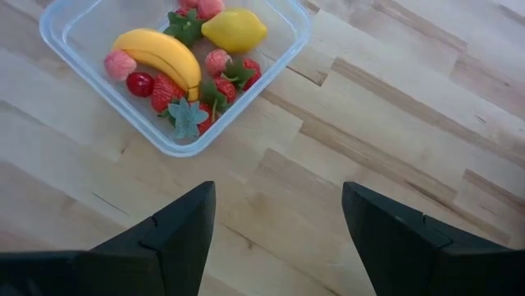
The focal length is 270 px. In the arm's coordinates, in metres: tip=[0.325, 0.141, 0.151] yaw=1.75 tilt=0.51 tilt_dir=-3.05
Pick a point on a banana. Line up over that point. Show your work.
Banana: pixel (160, 53)
Going straight down, the gripper lands at: (264, 190)
Error right in the image ≈ -0.098 m
Error up in the image ≈ 0.126 m
Image right, in the arm's axes = (cos(yaw), sin(yaw)) = (cos(1.75), sin(1.75)) = (-0.178, 0.984)
Image up, in the arm's axes = (-sin(yaw), cos(yaw)) = (-0.984, -0.178)
Move = error right × image right + error up × image up = -0.098 × (-0.178, 0.984) + 0.126 × (-0.984, -0.178) = (-0.107, -0.119) m
Target = tip + move = (0.325, 0.141) + (-0.107, -0.119) = (0.218, 0.022) m
Distance to move = √((-0.107)² + (-0.119)²) = 0.160 m
Lined up to begin with (within 0.02 m)? 0.160 ≥ 0.02, so no
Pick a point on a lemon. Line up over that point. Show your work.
Lemon: pixel (234, 29)
Going straight down, the gripper lands at: (264, 190)
Error right in the image ≈ -0.030 m
Error up in the image ≈ 0.152 m
Image right, in the arm's axes = (cos(yaw), sin(yaw)) = (cos(1.75), sin(1.75)) = (-0.178, 0.984)
Image up, in the arm's axes = (-sin(yaw), cos(yaw)) = (-0.984, -0.178)
Move = error right × image right + error up × image up = -0.030 × (-0.178, 0.984) + 0.152 × (-0.984, -0.178) = (-0.144, -0.057) m
Target = tip + move = (0.325, 0.141) + (-0.144, -0.057) = (0.181, 0.084) m
Distance to move = √((-0.144)² + (-0.057)²) = 0.155 m
Lined up to begin with (within 0.02 m)? 0.155 ≥ 0.02, so no
